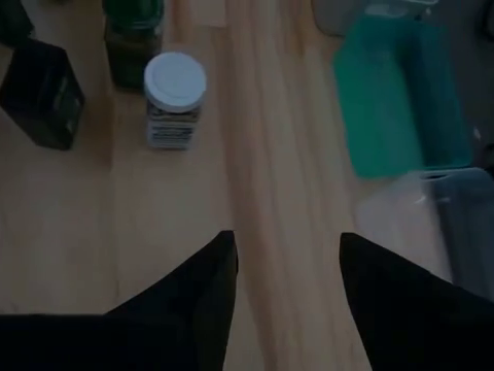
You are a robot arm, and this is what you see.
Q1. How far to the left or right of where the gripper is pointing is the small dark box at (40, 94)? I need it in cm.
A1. 16.8 cm left

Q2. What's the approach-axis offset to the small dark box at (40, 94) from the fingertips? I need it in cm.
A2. about 14.9 cm

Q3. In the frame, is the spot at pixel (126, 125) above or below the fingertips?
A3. above

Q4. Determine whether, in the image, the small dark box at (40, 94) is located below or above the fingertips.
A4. above

